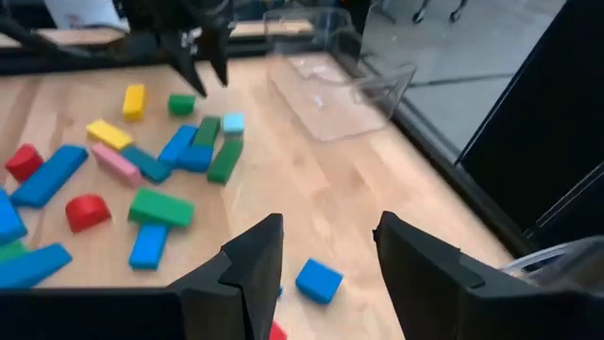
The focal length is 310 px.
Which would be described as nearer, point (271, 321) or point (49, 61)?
point (271, 321)

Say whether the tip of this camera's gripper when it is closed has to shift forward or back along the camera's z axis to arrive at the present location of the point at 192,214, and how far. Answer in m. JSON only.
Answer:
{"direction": "forward", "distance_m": 0.224}

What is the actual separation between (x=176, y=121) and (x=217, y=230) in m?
0.215

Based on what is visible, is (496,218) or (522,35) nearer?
(496,218)

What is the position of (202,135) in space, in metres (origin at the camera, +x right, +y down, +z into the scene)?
(-0.141, -0.052, 0.425)

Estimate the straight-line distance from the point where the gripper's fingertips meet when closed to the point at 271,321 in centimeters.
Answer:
3.8

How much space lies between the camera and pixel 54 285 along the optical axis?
0.281 meters

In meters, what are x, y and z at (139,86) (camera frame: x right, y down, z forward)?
(-0.268, -0.140, 0.493)

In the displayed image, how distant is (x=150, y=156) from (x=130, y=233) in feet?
0.352

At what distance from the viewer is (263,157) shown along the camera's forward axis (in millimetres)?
433

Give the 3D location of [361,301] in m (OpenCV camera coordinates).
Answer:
(0.058, 0.128, 0.303)

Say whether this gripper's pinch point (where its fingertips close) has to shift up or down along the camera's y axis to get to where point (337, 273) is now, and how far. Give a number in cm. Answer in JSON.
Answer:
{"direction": "down", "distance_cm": 8.0}

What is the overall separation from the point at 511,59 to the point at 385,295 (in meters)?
3.734

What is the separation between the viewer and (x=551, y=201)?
1.243 meters

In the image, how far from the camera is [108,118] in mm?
455

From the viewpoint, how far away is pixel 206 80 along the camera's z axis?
0.556 m

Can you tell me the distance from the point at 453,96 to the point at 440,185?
2.368 metres

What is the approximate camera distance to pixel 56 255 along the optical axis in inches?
11.64

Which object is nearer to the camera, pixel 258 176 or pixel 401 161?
pixel 258 176

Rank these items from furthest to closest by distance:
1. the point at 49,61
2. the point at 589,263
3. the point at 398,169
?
the point at 49,61, the point at 398,169, the point at 589,263

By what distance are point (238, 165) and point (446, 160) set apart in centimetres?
29.8

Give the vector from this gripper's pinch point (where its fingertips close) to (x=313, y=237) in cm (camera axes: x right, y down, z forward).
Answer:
(0.1, 5.6, 24.0)

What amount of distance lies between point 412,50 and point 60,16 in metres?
2.804

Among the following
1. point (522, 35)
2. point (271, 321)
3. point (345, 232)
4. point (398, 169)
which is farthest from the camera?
point (522, 35)

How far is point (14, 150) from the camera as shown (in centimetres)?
39.1

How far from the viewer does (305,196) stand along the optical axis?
0.389 metres

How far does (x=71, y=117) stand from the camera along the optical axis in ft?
1.468
